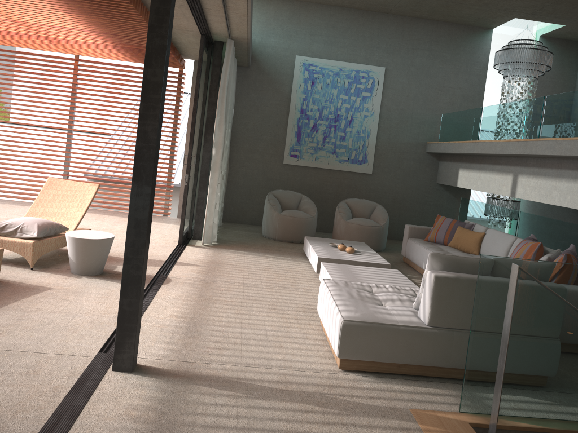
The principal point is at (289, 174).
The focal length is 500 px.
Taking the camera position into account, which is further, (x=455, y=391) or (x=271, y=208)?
(x=271, y=208)

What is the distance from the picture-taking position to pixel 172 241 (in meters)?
7.23

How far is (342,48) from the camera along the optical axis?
945cm

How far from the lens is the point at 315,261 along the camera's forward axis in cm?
611

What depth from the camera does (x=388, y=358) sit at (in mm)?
3403

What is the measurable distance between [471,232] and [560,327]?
3851 millimetres

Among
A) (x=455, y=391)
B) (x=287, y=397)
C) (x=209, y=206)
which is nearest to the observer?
(x=287, y=397)

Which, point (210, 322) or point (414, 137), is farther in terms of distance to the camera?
point (414, 137)

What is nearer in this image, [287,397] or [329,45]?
[287,397]

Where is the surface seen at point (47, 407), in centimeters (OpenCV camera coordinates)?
(-126, 122, 260)

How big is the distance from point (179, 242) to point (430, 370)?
4.27m

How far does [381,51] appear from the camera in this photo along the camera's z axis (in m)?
9.52

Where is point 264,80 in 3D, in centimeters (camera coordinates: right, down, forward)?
(-46, -176, 937)

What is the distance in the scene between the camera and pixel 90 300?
432 cm

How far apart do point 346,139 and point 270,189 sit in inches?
68.5

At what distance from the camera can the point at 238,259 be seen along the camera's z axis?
645 cm

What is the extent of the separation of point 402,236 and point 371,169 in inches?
57.0

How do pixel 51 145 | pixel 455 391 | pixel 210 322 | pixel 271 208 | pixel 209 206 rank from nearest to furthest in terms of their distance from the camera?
pixel 455 391
pixel 210 322
pixel 209 206
pixel 271 208
pixel 51 145

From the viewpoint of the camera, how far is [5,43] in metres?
8.70

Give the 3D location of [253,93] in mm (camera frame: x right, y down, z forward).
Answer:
(-673, -1520, 9370)

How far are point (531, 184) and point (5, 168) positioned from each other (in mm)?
8758

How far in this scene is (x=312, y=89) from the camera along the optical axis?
9424 millimetres

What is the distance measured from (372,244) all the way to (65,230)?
15.2ft
